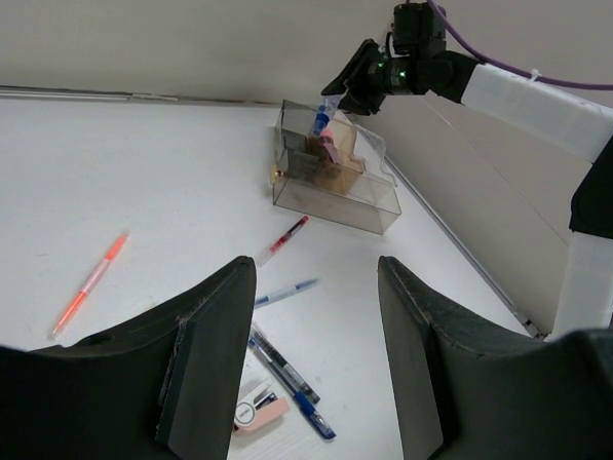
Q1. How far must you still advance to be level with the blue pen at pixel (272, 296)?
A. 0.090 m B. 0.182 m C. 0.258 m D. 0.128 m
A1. B

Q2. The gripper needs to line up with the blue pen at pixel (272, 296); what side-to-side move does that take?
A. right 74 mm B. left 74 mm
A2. B

